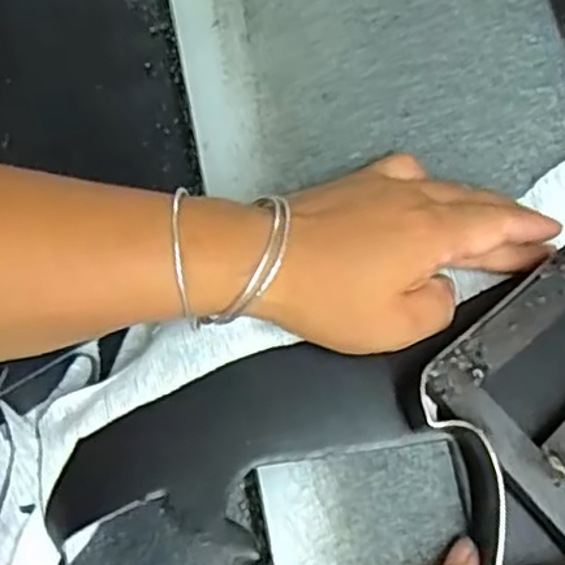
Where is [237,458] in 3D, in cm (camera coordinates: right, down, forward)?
(-2.0, 7.9, 34.5)

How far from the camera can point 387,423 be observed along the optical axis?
13.98 inches

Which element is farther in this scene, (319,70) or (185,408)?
(319,70)

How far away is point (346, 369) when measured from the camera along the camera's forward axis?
362 mm

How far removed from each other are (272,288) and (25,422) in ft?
0.472

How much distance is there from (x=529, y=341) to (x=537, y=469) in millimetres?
57

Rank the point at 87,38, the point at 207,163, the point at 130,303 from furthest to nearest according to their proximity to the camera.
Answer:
the point at 87,38, the point at 207,163, the point at 130,303

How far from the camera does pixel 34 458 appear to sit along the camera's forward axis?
0.360 meters

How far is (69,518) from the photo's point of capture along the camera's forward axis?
0.335 meters

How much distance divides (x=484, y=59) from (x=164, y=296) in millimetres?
231

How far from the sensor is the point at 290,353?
363 millimetres

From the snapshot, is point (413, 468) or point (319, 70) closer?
point (413, 468)

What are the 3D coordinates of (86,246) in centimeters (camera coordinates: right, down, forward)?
(-7.7, -1.4, 30.0)

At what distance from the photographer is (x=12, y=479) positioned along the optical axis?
35.1cm

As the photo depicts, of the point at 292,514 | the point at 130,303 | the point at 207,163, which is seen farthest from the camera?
the point at 207,163

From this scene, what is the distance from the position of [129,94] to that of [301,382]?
0.654ft

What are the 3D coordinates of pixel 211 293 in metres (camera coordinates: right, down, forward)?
(-0.029, 0.005, 0.316)

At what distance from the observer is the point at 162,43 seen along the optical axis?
45.7cm

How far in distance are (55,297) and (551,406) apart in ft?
0.742

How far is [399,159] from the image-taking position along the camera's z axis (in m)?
0.376

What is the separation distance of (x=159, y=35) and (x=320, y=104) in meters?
0.121

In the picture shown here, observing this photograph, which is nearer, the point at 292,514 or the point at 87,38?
the point at 292,514

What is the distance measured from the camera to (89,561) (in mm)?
361
